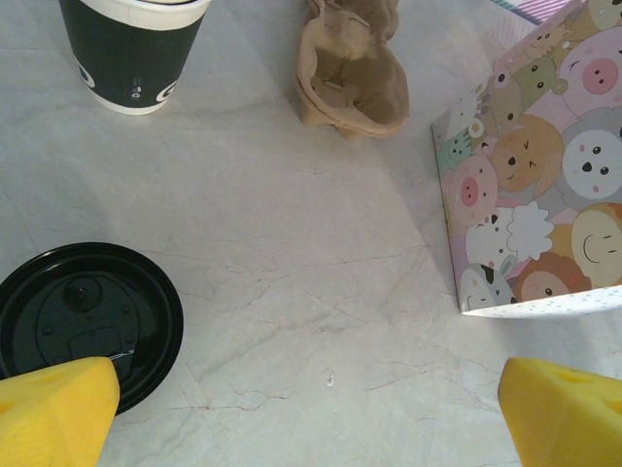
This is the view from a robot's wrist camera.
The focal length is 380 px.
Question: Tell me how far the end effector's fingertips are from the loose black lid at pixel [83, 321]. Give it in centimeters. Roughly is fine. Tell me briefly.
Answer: I estimate 17 centimetres.

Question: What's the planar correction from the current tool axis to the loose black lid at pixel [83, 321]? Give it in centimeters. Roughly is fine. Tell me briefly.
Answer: Move 12 centimetres left and 6 centimetres down.

